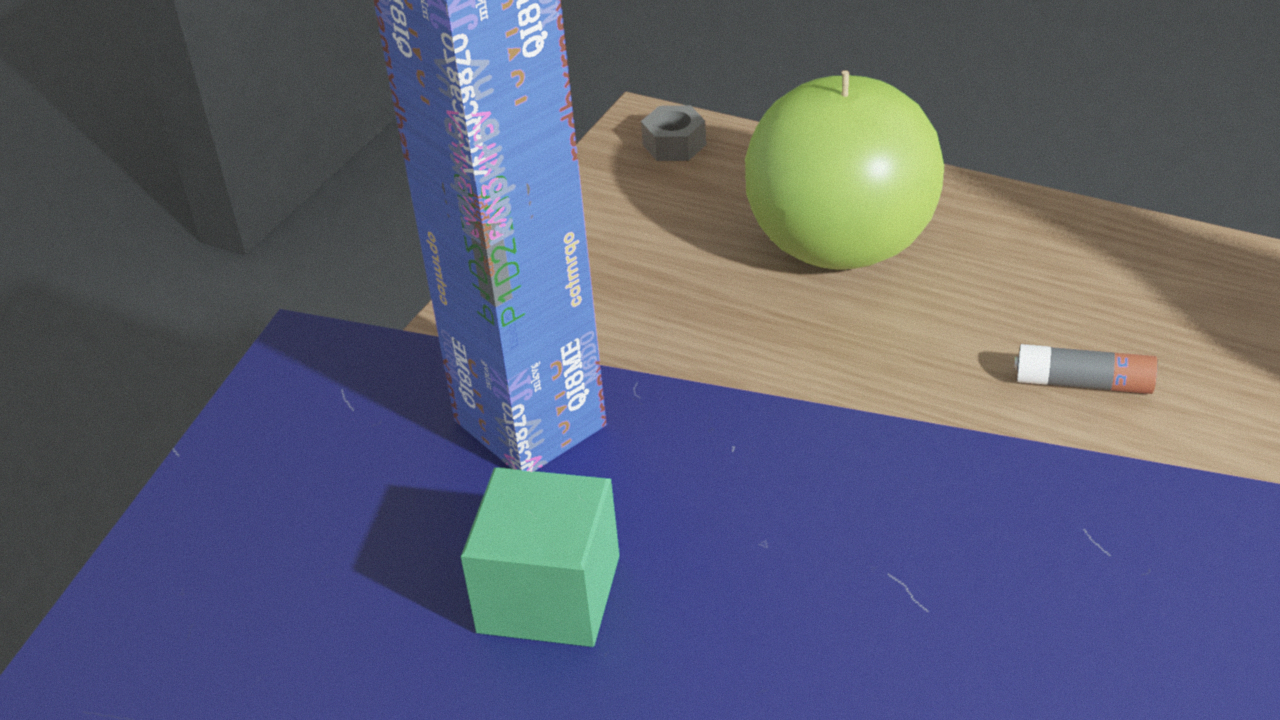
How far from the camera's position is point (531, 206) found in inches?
20.95

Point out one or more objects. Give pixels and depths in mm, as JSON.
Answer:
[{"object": "block", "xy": [542, 556], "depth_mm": 515}, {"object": "nut", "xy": [673, 133], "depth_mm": 740}]

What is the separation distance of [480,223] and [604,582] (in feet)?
0.414

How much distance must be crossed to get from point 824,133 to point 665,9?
5.476ft

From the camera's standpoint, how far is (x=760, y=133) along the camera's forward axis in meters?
0.655

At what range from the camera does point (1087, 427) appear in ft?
1.972

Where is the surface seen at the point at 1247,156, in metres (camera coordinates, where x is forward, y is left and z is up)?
(1.907, -0.710, 0.238)

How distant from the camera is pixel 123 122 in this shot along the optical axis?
212.5 centimetres

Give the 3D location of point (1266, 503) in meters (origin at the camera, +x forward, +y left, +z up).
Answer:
(0.565, -0.217, -0.050)

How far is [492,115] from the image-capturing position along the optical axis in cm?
50.2

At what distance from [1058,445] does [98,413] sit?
1.318 m

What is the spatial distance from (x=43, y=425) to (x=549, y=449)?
1.238 metres

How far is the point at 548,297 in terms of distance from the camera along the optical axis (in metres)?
0.559

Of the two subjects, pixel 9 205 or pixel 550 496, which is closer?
pixel 550 496

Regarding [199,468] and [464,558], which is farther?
[199,468]

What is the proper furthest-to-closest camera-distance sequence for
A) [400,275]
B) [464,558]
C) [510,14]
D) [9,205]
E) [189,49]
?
[9,205], [400,275], [189,49], [464,558], [510,14]

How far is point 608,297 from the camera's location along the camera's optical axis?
676 millimetres

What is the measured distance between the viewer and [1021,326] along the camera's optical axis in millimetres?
646
